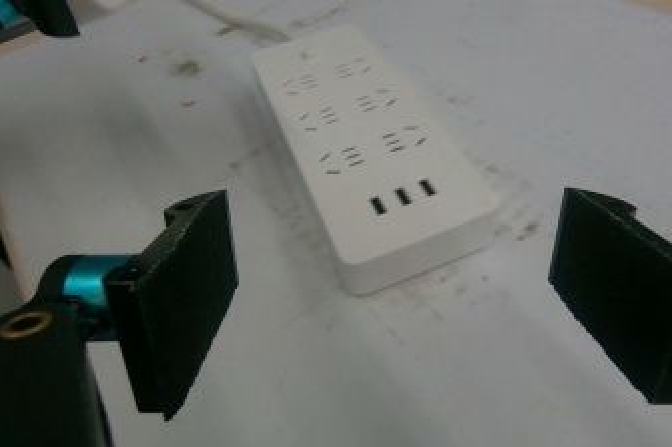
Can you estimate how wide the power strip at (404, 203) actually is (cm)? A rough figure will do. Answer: Roughly 8 cm.
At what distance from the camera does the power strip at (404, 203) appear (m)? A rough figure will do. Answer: 0.22 m, roughly.
